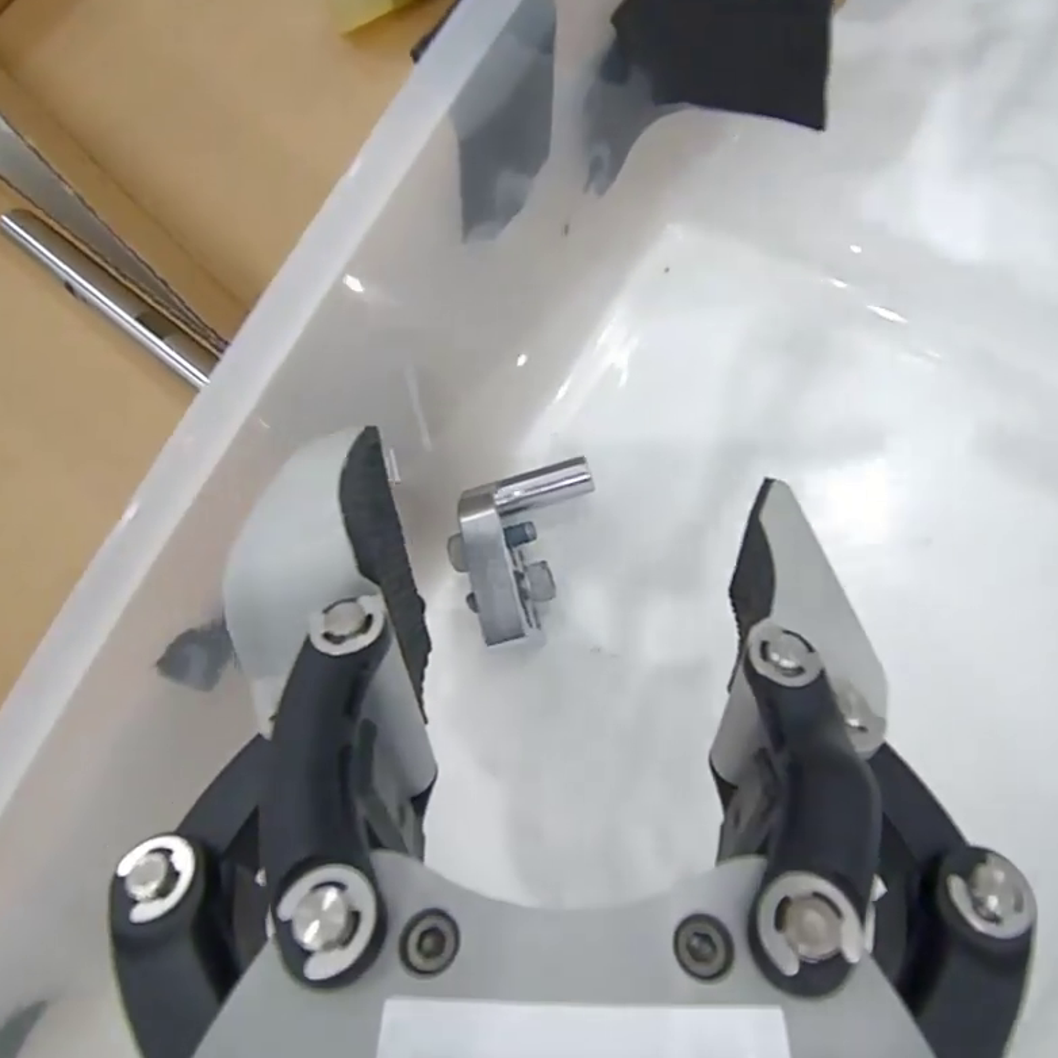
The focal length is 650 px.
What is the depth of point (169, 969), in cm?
6.2
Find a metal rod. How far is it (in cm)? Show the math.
Position in the image: (545, 486)
Edges: (495, 502), (590, 472)
Span in pixels = √((590 - 495)² + (502 - 472)²) = 100 px
True span ≈ 2.5 cm
Depth = focal length × true span / span in pixels = 650 × 2.5 / 100 = 16.2 cm
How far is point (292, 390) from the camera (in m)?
0.105
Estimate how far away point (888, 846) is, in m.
0.073
